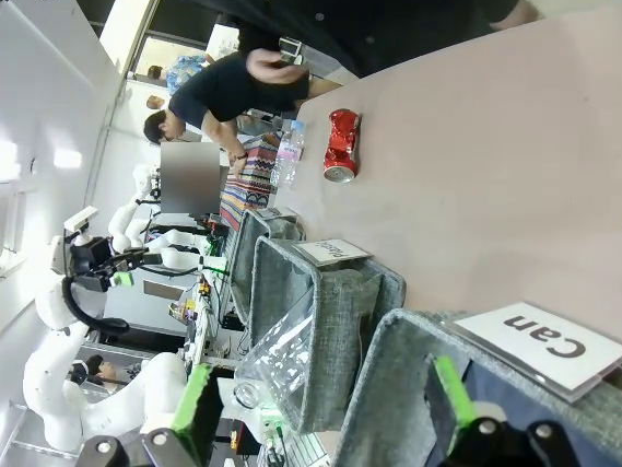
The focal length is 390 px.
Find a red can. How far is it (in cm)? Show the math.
Position in the image: (342, 147)
Endpoints: (340, 182), (343, 110)
Span in pixels = √((343 − 340)² + (182 − 110)²) = 72 px
Physical span ≈ 12.5 cm
Distance from the camera = focal length × physical span / span in pixels = 390 × 12.5 / 72 = 67.7 cm
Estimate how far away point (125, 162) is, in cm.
502.7
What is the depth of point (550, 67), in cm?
29.0
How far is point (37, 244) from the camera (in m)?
3.364
